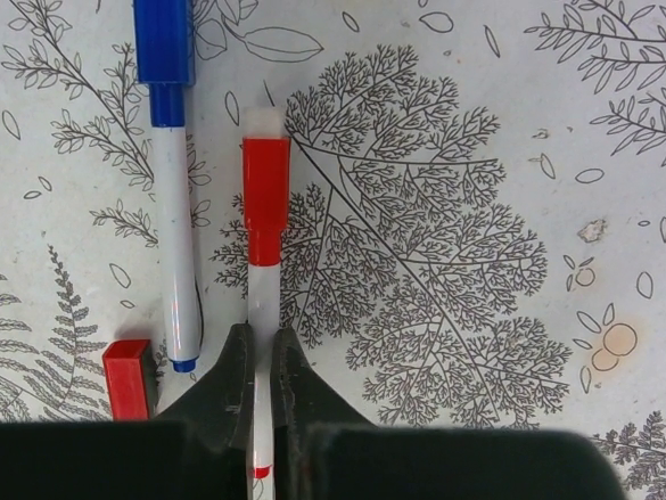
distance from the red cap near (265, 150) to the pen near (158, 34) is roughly 0.04 m
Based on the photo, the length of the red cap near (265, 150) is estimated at 0.03 m.
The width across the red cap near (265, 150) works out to 0.01 m.
